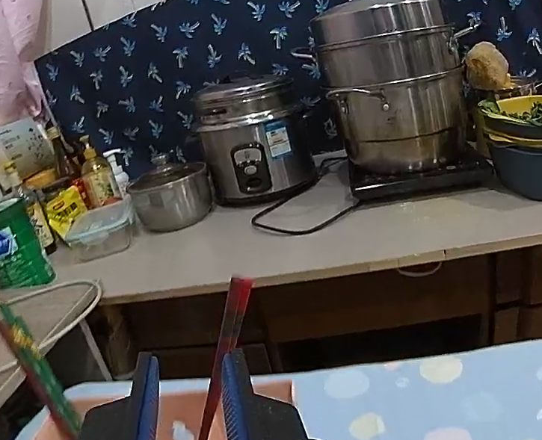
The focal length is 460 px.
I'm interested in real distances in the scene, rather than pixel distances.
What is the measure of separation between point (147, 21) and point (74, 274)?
27.68 inches

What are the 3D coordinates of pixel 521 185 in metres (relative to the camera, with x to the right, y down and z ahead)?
(0.446, -0.066, 0.734)

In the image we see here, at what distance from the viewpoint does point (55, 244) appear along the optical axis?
3.448 feet

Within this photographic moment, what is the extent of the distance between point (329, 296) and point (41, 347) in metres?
0.477

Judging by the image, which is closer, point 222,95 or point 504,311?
point 504,311

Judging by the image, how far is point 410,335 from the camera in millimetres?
1101

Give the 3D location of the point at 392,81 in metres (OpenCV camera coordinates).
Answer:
(0.219, -0.242, 0.772)

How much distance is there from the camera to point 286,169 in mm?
980

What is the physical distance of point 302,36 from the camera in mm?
1103

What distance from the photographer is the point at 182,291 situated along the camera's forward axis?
720 mm

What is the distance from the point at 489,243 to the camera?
24.99 inches

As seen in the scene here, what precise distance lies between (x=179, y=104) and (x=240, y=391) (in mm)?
1214

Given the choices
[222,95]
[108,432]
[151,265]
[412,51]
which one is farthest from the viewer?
[222,95]

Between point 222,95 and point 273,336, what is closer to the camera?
point 273,336

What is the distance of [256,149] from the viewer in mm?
948

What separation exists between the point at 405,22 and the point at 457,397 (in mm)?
609

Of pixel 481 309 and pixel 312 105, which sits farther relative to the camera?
pixel 312 105

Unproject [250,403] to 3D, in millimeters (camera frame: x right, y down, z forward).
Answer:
(-4, 39, 95)

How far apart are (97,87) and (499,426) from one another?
126.2 cm

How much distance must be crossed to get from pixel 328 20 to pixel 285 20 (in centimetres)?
32.8

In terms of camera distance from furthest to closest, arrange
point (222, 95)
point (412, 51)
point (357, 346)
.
point (357, 346), point (222, 95), point (412, 51)

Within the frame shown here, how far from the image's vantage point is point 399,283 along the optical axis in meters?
0.774

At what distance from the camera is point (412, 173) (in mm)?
840
